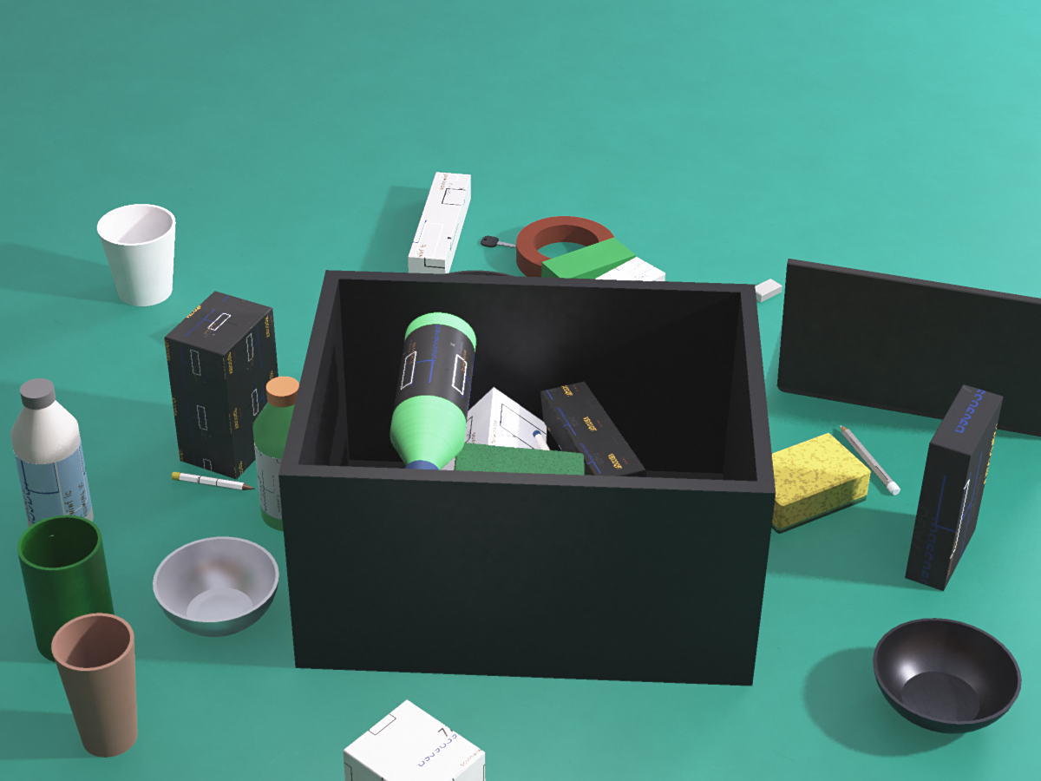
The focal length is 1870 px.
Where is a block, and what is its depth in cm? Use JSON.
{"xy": [767, 290], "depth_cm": 210.1}
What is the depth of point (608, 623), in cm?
159.1
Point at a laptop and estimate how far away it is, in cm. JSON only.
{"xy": [908, 343], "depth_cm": 185.9}
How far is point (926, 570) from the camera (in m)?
1.723
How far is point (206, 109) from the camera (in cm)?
244.3
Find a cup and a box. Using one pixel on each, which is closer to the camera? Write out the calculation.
Cup: pixel (102, 686), depth: about 149.7 cm
Box: pixel (220, 381), depth: about 177.3 cm
Depths: 149.7 < 177.3
Closer: cup
